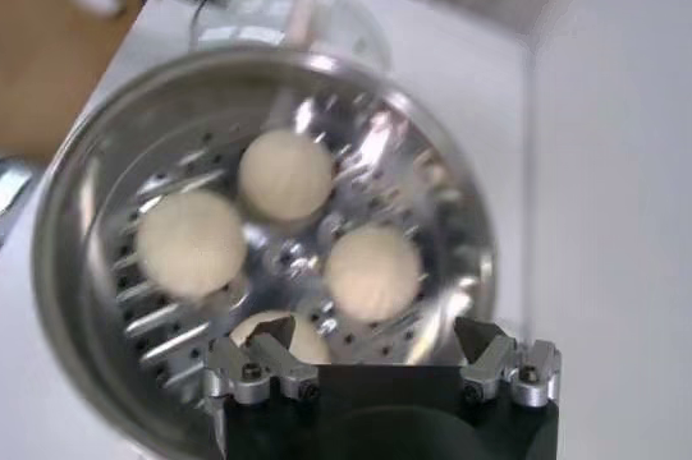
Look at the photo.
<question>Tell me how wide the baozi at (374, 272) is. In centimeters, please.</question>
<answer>8 cm</answer>
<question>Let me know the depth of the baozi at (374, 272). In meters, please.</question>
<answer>0.31 m</answer>
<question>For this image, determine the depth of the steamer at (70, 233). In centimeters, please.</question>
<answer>27 cm</answer>
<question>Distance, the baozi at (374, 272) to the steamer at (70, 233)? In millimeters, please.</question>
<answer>202 mm</answer>
